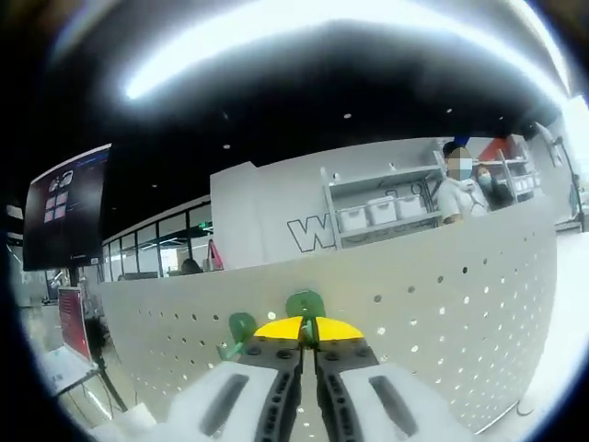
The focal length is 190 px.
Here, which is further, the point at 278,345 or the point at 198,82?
the point at 198,82

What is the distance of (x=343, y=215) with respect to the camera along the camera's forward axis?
2.025 m

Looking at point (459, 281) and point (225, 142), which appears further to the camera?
point (225, 142)

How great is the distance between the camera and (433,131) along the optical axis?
255.2 cm

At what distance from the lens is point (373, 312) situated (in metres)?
0.120

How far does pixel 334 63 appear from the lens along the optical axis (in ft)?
4.615

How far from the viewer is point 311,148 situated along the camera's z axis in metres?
2.833

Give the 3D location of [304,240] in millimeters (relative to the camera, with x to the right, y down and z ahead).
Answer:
(-23, 196, 2634)

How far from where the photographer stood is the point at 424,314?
11.4 centimetres

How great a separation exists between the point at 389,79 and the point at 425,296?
2475mm

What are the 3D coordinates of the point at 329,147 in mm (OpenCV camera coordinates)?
(362, -1229, 2865)

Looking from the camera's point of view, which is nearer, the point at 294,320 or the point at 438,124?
the point at 294,320

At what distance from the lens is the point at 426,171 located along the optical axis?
2.081m

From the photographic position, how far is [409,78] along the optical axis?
5.182ft

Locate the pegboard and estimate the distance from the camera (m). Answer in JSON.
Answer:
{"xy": [460, 304], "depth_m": 0.110}

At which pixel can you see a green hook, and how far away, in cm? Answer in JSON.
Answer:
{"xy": [305, 306], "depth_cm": 12.3}

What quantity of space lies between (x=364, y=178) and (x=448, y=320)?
2132mm

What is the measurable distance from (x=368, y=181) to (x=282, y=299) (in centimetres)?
223.4

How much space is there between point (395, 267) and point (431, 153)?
133.18 inches
